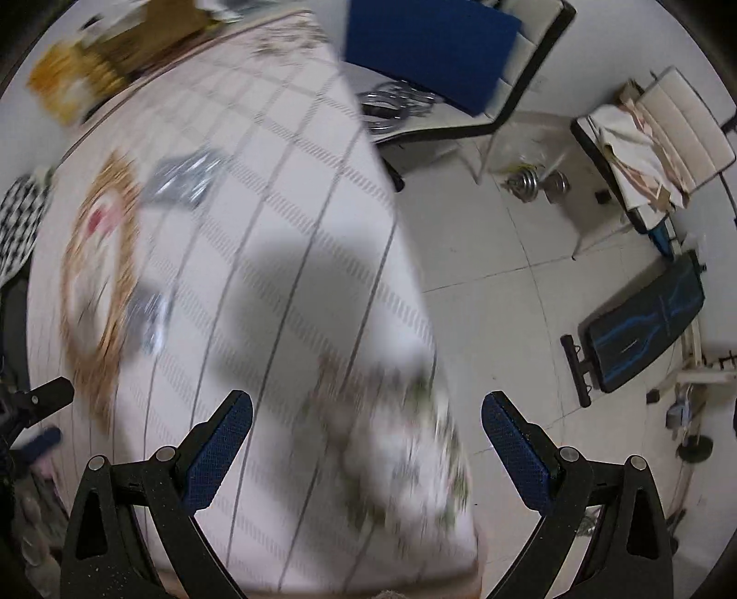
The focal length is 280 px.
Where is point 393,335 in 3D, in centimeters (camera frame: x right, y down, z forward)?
(1.9, 1.6, 19.9)

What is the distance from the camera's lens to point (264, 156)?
22.2 centimetres

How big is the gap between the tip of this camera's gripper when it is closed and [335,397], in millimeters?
78

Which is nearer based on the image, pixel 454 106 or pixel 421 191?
pixel 454 106

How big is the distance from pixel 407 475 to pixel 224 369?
161 mm

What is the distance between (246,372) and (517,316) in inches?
36.50

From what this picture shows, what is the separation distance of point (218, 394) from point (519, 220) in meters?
1.103

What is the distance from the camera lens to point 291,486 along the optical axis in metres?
0.185

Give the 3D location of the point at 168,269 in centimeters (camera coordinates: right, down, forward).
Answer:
(-18.1, -4.0, 21.3)

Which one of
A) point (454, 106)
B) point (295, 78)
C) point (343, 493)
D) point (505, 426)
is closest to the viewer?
point (505, 426)

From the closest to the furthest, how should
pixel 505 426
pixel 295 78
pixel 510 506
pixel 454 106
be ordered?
pixel 505 426, pixel 295 78, pixel 454 106, pixel 510 506

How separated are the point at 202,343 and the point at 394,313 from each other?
155mm

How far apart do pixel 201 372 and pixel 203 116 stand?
29.1cm

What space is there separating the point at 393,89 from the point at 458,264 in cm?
59.8

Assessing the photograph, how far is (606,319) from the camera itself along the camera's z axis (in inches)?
30.72

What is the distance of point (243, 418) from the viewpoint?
94 mm

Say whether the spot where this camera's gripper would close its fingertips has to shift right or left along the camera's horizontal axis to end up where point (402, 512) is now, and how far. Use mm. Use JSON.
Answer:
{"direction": "right", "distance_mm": 27}

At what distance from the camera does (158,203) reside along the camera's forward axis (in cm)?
22.4

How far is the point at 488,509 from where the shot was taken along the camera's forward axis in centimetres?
79.9

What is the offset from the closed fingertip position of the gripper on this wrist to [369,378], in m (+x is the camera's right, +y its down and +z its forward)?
(0.002, 0.011, 0.073)

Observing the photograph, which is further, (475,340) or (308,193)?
(475,340)

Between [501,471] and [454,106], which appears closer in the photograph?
[454,106]

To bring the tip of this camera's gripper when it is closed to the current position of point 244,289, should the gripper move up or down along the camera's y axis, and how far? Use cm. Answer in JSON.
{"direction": "up", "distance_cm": 5.5}

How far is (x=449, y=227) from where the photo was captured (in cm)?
93.8

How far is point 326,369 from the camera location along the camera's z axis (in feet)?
0.665

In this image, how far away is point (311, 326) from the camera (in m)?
0.204

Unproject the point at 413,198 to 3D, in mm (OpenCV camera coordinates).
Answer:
(173, -414, 957)
